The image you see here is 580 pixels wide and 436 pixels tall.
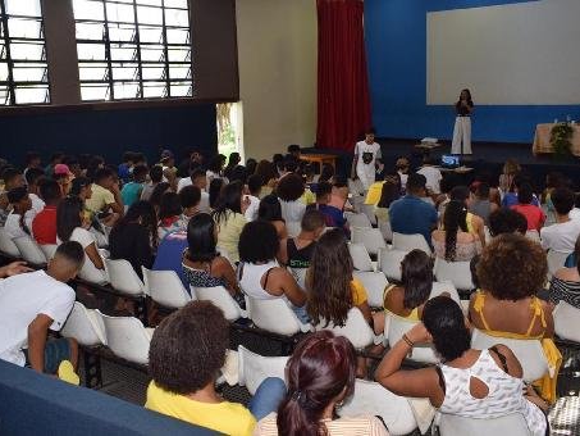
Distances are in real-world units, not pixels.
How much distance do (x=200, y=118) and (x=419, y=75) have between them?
508cm

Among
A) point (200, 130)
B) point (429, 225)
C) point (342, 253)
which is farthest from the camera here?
point (200, 130)

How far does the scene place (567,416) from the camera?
3.55 metres

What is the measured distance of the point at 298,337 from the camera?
3.86m

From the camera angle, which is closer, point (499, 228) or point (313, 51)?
point (499, 228)

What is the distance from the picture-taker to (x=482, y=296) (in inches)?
125

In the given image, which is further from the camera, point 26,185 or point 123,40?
point 123,40

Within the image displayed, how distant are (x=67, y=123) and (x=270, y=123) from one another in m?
4.89

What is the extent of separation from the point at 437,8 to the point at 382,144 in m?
3.19

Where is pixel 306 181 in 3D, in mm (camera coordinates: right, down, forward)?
(222, -485, 8451)

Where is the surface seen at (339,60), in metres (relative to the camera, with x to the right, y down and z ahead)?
(1.14, -3.58, 14.50)

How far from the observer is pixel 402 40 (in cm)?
1455

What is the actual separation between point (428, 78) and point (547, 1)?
295 cm

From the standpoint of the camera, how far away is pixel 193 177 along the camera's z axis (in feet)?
22.9

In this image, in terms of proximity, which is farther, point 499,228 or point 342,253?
point 499,228

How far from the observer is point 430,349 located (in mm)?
3484

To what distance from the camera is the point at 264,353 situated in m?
4.66

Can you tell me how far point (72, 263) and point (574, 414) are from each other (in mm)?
2828

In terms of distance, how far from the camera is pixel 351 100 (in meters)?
14.6

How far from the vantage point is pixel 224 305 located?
4099 millimetres

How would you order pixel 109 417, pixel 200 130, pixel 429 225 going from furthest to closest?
pixel 200 130 → pixel 429 225 → pixel 109 417

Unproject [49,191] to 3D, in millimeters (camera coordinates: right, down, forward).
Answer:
(-2066, -225, 5480)

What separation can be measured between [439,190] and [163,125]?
6196 mm
